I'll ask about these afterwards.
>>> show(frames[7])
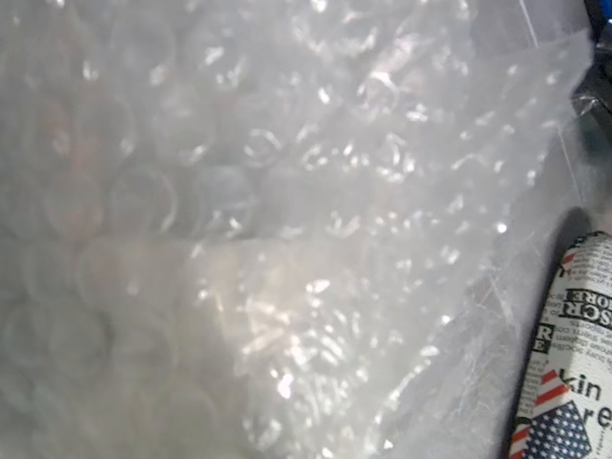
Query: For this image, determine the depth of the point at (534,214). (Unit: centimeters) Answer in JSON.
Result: {"estimate_cm": 26.1}
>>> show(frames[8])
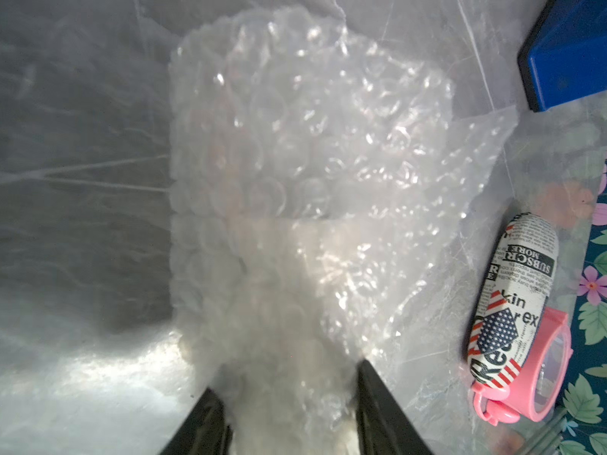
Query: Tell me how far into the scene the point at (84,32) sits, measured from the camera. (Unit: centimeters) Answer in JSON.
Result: {"estimate_cm": 8.0}
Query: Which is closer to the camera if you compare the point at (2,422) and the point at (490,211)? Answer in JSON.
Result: {"estimate": "point at (2,422)"}
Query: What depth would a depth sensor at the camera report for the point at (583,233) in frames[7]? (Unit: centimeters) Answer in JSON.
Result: {"estimate_cm": 30.2}
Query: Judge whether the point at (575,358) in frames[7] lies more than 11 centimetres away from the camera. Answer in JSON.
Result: {"estimate": true}
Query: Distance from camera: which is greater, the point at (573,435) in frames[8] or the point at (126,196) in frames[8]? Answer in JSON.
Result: {"estimate": "point at (573,435) in frames[8]"}
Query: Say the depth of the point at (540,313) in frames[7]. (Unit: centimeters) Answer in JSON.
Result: {"estimate_cm": 27.9}
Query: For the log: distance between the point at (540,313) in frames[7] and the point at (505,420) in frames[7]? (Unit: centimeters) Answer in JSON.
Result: {"estimate_cm": 5.8}
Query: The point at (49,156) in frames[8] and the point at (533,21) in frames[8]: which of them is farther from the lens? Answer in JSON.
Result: {"estimate": "point at (533,21) in frames[8]"}
